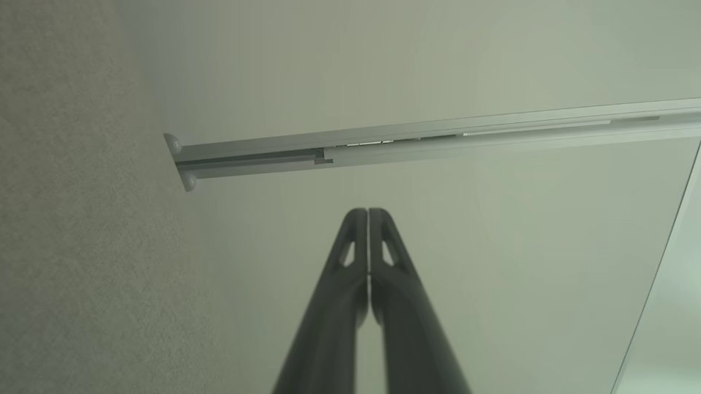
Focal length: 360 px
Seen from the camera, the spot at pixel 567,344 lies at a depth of 944 millimetres.
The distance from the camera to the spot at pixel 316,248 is 770 millimetres.
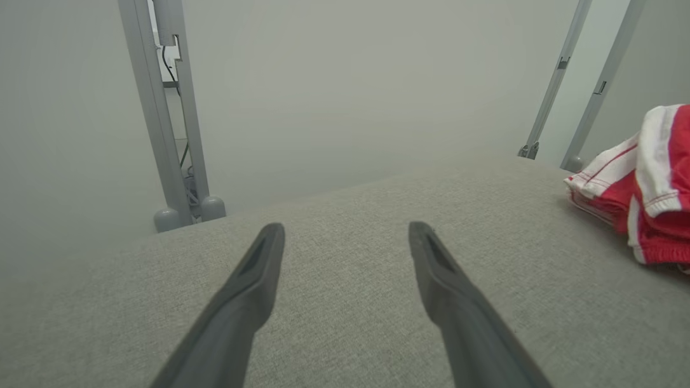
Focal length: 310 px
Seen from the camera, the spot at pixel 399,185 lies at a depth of 405 millimetres.
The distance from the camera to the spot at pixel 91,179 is 458 millimetres.
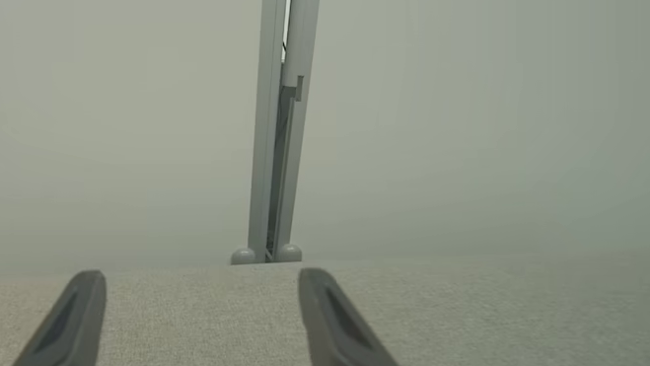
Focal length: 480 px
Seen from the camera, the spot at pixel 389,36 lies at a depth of 726 millimetres.
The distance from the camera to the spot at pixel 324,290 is 100 millimetres.
